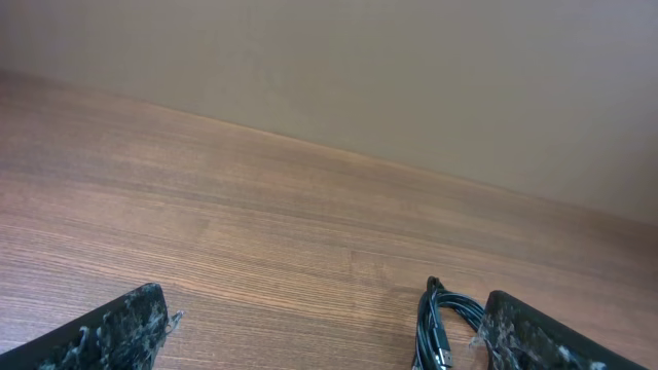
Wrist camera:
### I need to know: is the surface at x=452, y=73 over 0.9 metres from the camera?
No.

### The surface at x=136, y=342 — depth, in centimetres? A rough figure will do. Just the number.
8

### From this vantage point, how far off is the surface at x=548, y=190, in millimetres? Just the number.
676

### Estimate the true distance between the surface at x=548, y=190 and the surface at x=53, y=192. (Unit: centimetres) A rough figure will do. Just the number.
81

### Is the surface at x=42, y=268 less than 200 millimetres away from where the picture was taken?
No.

